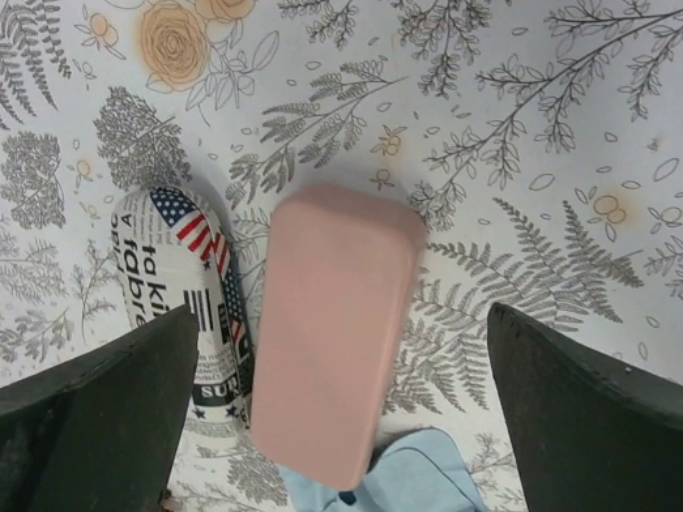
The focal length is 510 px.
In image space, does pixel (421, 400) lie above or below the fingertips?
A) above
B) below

B

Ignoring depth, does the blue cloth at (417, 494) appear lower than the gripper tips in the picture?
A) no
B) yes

B

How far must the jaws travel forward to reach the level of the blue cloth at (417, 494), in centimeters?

0.5 centimeters

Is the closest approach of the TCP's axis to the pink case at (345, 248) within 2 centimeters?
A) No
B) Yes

A

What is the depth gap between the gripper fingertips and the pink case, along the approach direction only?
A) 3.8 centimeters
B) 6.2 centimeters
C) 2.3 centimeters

B

